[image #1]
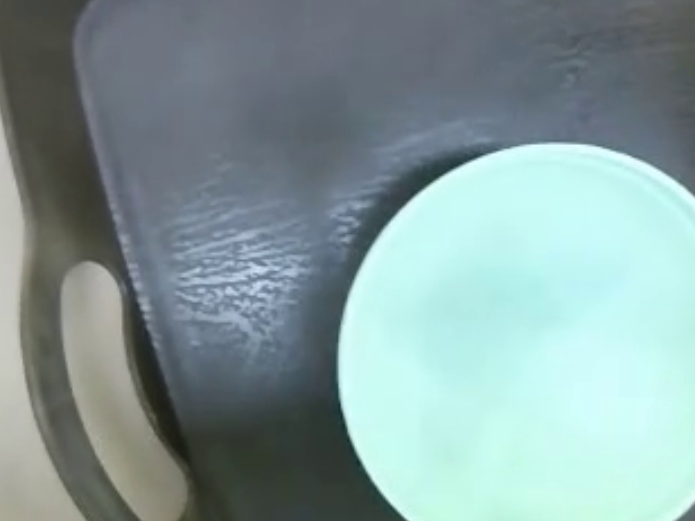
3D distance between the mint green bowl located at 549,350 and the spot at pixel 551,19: 109 mm
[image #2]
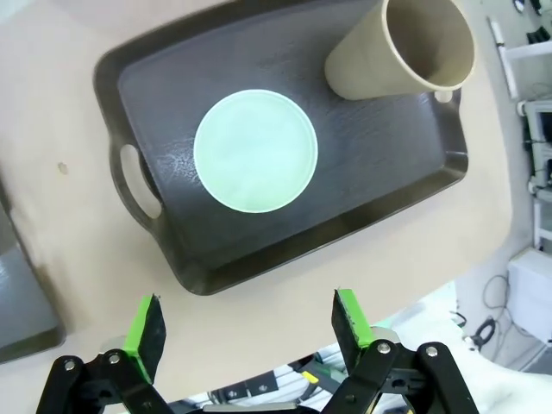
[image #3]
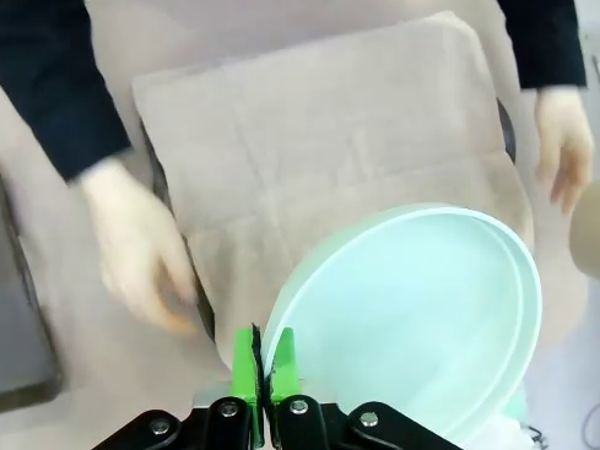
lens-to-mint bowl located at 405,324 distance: 170 mm
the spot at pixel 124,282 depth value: 333 mm
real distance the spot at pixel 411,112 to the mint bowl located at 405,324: 378 mm
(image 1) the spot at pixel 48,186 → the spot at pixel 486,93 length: 134 mm
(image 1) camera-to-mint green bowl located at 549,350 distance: 211 mm
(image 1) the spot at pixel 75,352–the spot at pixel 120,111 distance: 75 mm
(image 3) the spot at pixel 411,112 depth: 496 mm
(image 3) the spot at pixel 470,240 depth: 154 mm
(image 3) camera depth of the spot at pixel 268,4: 477 mm
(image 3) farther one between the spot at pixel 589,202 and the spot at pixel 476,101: The spot at pixel 476,101
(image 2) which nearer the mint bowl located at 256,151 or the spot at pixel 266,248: The mint bowl located at 256,151
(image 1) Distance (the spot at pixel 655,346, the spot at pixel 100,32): 190 mm
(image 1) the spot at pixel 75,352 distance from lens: 249 mm
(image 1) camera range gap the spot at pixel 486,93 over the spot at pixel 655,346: 40 mm
